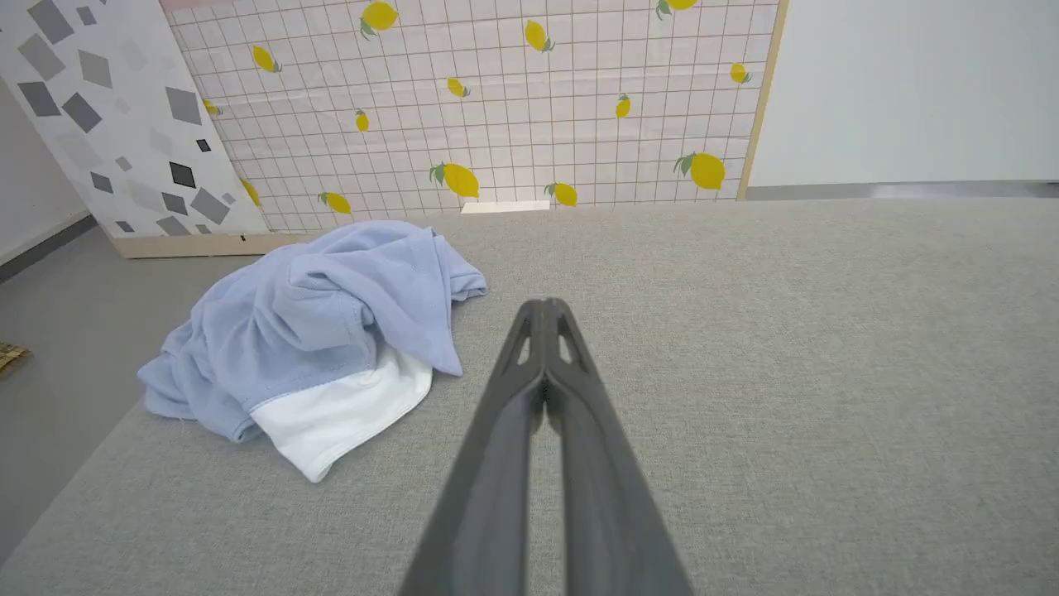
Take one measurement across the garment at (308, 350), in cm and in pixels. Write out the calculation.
Actual span ≈ 20.3 cm
Opposite edges: (205, 427), (450, 246)
Span in pixels = √((450 - 205)² + (427 - 246)²) = 305 px
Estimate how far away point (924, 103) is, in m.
0.981
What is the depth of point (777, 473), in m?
0.215
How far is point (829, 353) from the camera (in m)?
0.271
